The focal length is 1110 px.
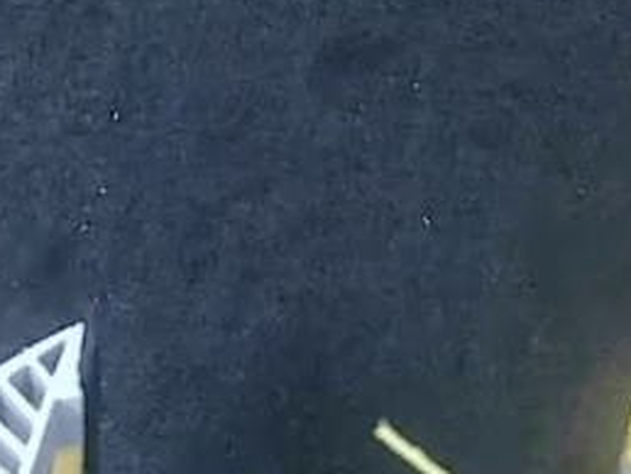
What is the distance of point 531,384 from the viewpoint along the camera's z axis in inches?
6.67

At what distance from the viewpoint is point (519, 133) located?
0.18 metres

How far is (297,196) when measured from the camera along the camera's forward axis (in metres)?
0.17

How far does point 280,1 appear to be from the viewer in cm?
18.6

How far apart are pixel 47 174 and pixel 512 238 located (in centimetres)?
7.3

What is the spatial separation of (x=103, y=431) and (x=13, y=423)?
1.88 inches

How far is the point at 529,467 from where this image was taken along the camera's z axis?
16.5 centimetres

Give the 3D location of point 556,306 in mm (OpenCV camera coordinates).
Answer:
(36, 11, 174)

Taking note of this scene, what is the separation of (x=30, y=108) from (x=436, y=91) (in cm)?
6.6

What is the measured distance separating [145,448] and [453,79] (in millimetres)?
78

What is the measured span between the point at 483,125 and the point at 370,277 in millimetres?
33

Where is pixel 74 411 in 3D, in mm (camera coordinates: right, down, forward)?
(-25, 18, 116)

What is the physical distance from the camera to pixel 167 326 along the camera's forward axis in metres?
0.17

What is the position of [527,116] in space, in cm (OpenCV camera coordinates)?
(3.4, -2.0, 18.4)

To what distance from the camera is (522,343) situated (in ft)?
0.56

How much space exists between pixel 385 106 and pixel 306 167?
1.7 cm

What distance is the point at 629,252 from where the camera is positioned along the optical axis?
178 millimetres

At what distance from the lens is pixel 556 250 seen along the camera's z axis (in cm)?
17.7
